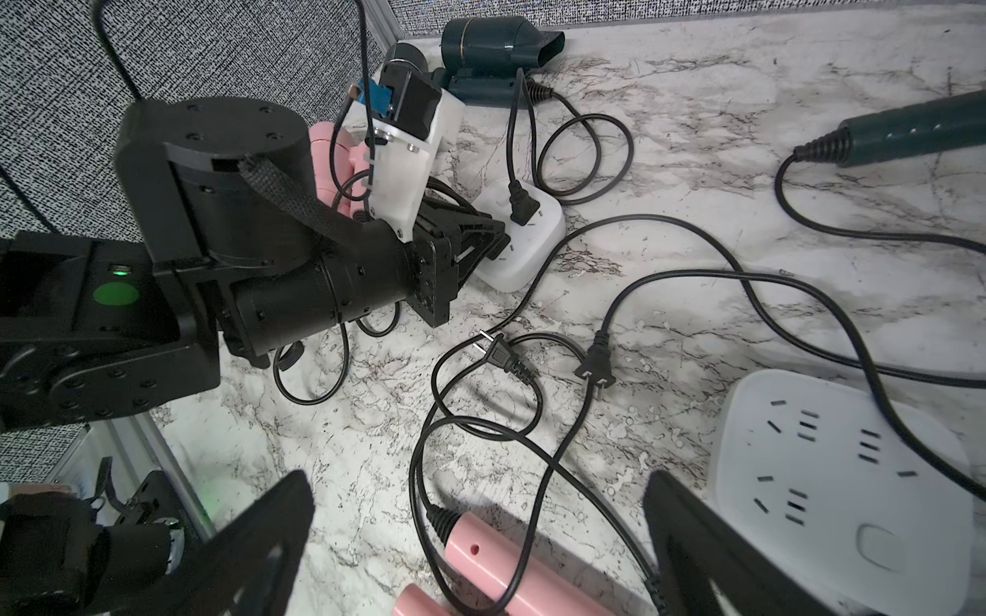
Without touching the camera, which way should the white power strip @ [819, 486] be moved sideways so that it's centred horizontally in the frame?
left

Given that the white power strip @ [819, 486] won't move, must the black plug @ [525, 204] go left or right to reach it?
right

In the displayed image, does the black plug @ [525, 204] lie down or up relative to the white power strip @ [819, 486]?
up

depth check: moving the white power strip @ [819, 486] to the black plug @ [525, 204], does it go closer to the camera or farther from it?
farther

